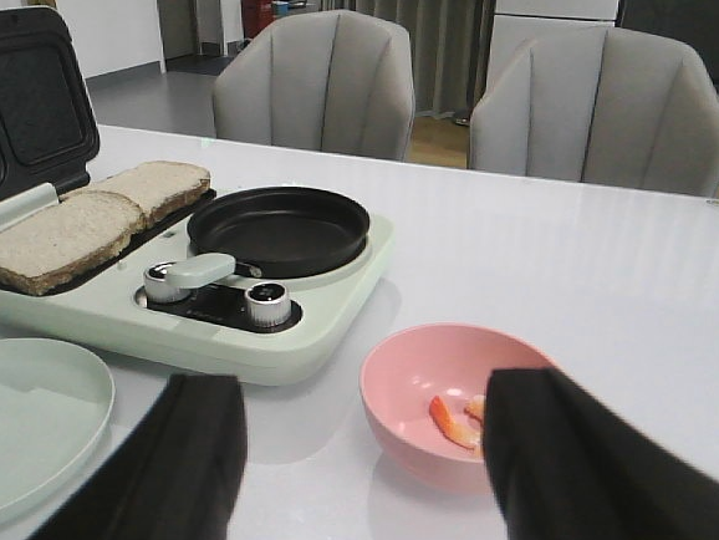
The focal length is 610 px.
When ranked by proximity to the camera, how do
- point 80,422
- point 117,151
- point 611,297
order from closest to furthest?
point 80,422 < point 611,297 < point 117,151

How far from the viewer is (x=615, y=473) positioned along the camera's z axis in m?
0.077

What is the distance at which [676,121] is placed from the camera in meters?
1.139

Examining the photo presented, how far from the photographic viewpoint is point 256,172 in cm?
89.5

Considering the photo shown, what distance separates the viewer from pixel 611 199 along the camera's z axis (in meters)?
0.822

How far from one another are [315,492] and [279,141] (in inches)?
45.57

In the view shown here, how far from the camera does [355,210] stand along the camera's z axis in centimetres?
57.0

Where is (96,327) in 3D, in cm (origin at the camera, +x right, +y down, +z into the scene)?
(-18.8, 4.1, 43.9)

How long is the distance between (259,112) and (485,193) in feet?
2.436

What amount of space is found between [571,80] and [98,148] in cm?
92.9

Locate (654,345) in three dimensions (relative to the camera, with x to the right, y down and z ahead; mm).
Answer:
(251, 64, 530)

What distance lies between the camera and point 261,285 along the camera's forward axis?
44.2 cm

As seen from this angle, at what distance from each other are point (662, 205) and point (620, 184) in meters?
0.442

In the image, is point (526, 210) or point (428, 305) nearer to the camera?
point (428, 305)

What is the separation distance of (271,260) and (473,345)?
168 millimetres

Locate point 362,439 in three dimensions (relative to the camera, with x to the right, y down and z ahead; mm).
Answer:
(2, 115, 419)

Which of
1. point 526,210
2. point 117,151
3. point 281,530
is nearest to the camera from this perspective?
point 281,530

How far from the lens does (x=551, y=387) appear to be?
0.333 ft

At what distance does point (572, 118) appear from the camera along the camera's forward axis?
48.77 inches

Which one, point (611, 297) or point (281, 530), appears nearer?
point (281, 530)

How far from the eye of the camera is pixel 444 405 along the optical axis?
0.420m

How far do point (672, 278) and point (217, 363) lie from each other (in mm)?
470
